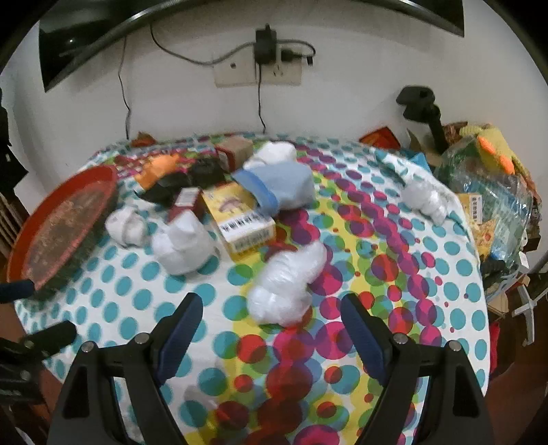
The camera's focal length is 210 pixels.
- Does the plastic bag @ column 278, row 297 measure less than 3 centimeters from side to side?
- no
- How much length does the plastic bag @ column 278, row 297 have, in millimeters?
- around 71 millimeters
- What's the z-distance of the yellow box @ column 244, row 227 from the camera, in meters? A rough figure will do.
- around 0.20 meters
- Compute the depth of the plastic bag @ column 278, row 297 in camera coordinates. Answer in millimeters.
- around 152 millimeters
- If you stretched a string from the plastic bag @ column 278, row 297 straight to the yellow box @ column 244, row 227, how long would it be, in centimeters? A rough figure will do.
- around 8 centimeters
